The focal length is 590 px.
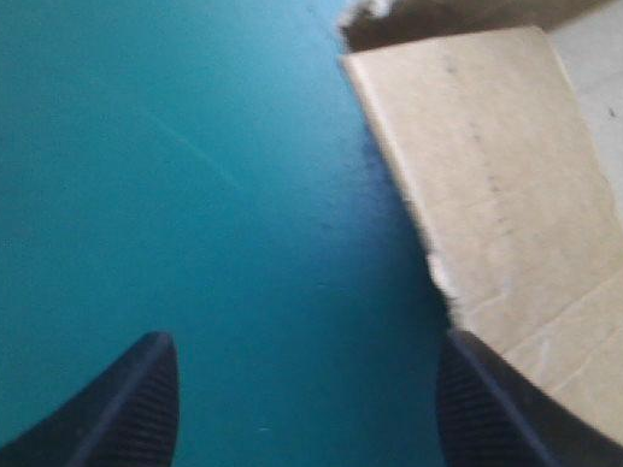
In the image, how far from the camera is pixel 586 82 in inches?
9.29

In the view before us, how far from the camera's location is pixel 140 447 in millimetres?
96

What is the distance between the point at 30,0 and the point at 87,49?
3.8 centimetres

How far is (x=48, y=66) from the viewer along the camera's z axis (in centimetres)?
29.1

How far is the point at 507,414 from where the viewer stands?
0.09 metres

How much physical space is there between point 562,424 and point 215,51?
9.32 inches

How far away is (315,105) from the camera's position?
0.884 feet

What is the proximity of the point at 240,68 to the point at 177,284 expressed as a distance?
0.349 ft

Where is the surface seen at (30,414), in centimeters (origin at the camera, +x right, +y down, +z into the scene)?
(-13.9, 9.0, 29.9)

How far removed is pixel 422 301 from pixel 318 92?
0.10 m

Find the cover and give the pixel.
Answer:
[504, 164]

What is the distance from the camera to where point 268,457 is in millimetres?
278

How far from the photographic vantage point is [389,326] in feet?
0.87

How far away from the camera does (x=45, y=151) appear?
0.29 meters

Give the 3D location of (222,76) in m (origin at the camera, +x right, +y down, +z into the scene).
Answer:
(-0.042, -0.074, 0.277)
